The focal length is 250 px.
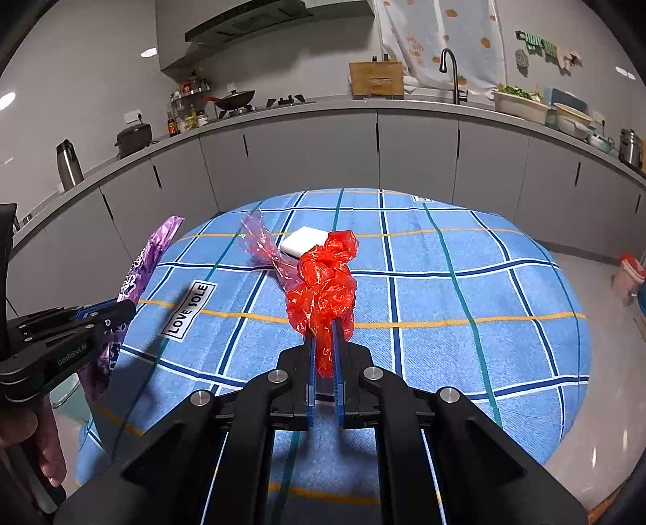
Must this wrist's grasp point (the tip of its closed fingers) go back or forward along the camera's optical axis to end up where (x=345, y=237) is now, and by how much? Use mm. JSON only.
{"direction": "forward", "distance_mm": 43}

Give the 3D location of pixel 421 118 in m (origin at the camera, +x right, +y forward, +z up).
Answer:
(0.514, 1.028, 0.738)

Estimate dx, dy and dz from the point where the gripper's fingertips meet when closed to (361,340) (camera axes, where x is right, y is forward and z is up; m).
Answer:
(0.037, 0.092, -0.034)

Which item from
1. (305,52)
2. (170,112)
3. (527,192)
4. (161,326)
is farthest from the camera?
(170,112)

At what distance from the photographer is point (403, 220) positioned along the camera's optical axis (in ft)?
1.23

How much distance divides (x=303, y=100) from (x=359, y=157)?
2.180ft

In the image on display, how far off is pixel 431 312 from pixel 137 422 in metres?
0.30

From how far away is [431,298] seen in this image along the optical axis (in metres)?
0.25

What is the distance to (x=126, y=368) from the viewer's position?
0.623ft

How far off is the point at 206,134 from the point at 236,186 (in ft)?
1.50

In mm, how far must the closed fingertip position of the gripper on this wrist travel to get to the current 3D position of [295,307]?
22

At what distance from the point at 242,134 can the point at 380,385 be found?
65.77 inches

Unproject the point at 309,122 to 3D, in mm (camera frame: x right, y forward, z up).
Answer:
(-59, 1234, 795)

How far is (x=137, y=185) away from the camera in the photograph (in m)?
1.12

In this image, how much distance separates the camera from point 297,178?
1.49 m

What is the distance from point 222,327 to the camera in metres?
0.24

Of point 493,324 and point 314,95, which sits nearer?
point 493,324

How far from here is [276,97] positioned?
5.476ft

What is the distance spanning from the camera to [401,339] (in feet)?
0.70

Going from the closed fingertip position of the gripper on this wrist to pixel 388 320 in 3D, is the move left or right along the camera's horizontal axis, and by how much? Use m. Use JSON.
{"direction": "right", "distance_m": 0.066}

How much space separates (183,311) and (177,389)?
0.347 ft

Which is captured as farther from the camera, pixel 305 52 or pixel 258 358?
pixel 305 52

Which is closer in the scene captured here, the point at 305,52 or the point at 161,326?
the point at 161,326

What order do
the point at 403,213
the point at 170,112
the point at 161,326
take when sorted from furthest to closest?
1. the point at 170,112
2. the point at 403,213
3. the point at 161,326

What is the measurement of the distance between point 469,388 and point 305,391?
16.4 cm

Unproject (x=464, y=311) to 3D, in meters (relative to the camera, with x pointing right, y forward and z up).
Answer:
(0.149, 0.222, -0.048)

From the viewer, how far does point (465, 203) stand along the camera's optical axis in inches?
47.77
